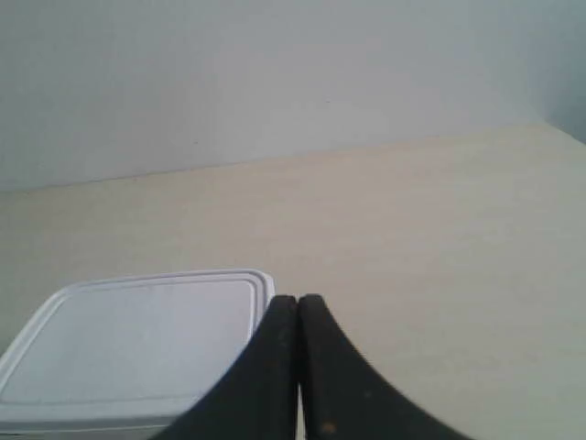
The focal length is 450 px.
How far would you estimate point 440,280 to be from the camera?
0.41m

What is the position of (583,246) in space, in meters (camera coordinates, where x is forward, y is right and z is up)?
(0.432, 0.276, -0.042)

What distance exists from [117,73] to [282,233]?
31.8 cm

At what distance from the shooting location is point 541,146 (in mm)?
630

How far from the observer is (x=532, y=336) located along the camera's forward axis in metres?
0.35

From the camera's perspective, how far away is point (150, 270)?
1.544 feet

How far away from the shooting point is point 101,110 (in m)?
0.63

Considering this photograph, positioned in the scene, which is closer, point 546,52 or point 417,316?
point 417,316

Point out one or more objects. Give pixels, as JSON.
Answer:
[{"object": "white container", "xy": [138, 335]}]

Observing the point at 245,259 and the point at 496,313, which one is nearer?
the point at 496,313

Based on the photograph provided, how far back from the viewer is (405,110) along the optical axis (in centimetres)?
66.2

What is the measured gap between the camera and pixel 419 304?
388 mm

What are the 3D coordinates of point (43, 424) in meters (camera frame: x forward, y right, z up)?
(0.266, -0.145, -0.130)

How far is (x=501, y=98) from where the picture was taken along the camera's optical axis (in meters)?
0.66

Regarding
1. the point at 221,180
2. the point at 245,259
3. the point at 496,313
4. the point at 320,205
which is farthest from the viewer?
the point at 221,180

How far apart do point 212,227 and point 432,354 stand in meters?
0.29

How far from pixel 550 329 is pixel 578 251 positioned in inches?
4.52

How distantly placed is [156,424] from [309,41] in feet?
1.61
